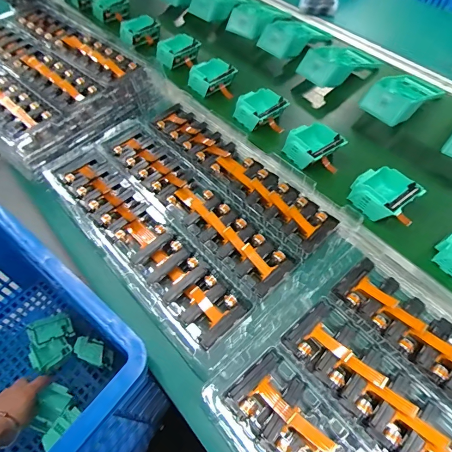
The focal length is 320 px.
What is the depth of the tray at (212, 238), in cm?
45.5
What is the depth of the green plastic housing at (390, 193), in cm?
47.9
